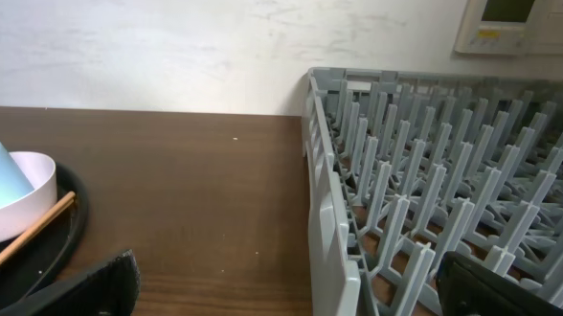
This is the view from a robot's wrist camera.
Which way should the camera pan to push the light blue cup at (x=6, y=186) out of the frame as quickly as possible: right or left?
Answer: right
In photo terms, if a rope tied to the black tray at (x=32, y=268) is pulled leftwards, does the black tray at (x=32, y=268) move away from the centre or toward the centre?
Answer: away from the centre
